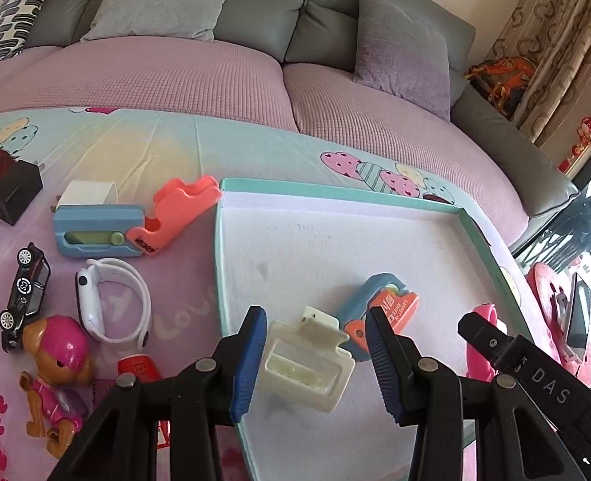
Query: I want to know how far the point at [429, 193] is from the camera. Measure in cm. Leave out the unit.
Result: 35.2
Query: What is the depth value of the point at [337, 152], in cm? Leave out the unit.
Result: 34.4
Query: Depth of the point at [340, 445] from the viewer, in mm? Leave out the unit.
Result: 129
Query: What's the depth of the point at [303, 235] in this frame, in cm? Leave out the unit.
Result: 22.6
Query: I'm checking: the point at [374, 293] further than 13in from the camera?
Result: Nope
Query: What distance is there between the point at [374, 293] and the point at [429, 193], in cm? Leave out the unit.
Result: 23.9
